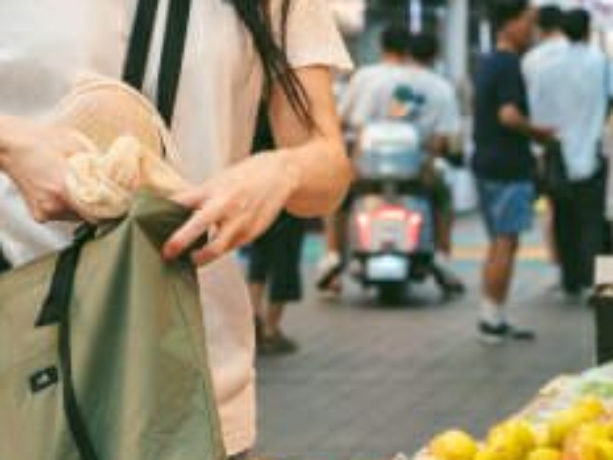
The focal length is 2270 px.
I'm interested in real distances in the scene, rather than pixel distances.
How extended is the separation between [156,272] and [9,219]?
313mm

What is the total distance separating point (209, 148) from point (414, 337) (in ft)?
41.3

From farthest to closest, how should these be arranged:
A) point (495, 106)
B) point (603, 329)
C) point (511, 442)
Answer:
point (495, 106), point (603, 329), point (511, 442)

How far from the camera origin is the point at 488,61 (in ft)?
52.1

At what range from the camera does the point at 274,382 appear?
1313 centimetres

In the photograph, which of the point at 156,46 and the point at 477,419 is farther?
the point at 477,419

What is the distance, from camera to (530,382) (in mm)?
12849

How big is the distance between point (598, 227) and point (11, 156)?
50.4 ft

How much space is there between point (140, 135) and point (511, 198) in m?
12.7

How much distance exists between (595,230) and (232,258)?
49.5 ft

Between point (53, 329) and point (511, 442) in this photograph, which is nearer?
point (53, 329)

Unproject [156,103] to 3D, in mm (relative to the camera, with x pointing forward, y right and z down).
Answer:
(3000, -195, -165)

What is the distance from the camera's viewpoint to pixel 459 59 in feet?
136

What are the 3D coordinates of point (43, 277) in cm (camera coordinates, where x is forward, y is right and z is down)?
(280, -32, 6)

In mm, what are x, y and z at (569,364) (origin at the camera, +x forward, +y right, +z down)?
(13787, 1606, 820)

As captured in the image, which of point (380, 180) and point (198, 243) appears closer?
point (198, 243)

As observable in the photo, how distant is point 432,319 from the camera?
16906mm

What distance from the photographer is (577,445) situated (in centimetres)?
445

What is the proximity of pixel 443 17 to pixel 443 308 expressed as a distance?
23.9 metres

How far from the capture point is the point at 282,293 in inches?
566

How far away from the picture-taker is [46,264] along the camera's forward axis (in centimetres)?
280

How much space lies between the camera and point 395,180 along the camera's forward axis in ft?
57.7

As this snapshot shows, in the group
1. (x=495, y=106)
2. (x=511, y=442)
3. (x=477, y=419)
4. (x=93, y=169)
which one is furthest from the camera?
(x=495, y=106)
